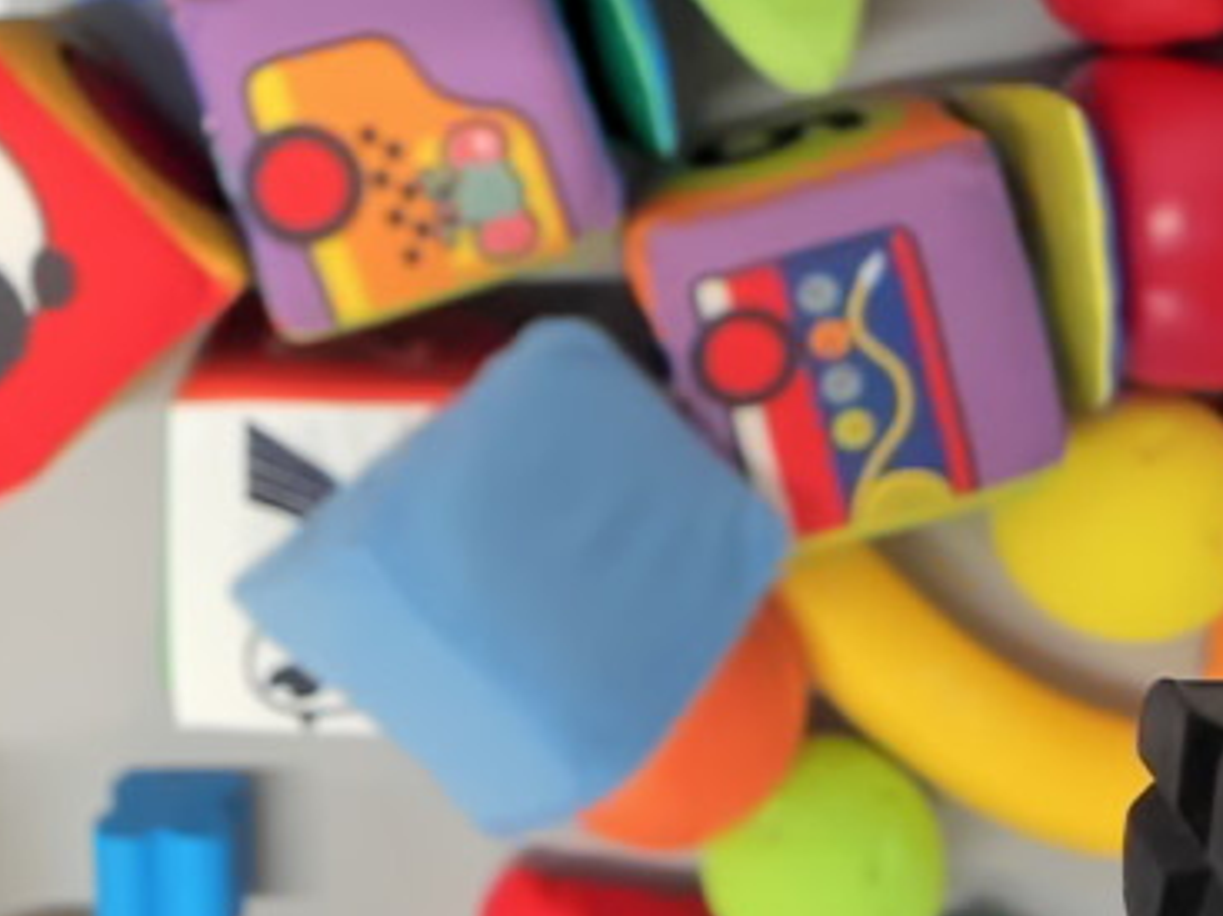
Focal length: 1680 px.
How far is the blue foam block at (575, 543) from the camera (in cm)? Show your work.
Real span ≈ 8.9 cm
Edges: (383, 726), (692, 433)
Span in pixels = sqrt((692 - 383)^2 + (726 - 433)^2) = 426 px
Depth = focal length * real span / span in pixels = 1680 * 8.9 / 426 = 35.1 cm
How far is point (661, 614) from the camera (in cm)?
33.5
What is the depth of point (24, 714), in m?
0.466
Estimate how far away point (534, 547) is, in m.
0.329
